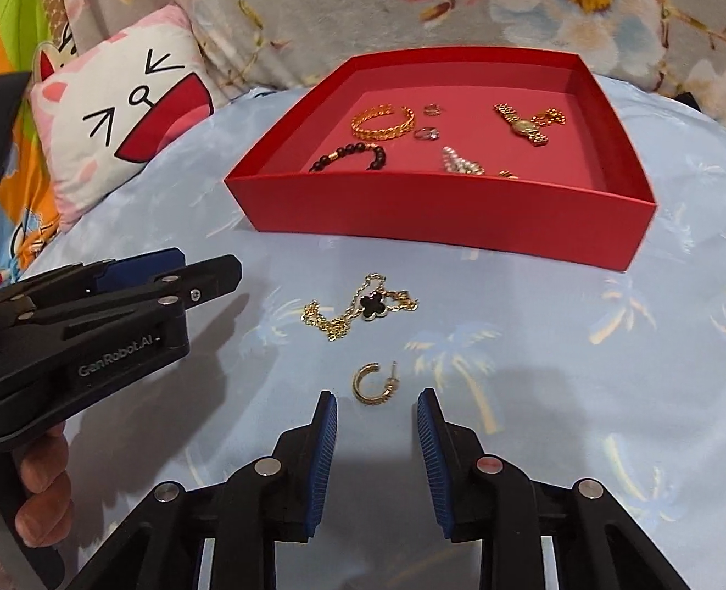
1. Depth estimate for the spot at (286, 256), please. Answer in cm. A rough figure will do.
21 centimetres
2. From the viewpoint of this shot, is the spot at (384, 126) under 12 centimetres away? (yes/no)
no
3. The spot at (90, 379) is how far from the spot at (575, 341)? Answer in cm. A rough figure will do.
18 centimetres
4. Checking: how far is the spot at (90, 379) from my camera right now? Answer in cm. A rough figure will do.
7 centimetres
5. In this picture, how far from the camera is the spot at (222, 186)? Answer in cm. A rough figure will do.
31 centimetres
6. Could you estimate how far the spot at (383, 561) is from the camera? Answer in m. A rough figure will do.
0.09 metres
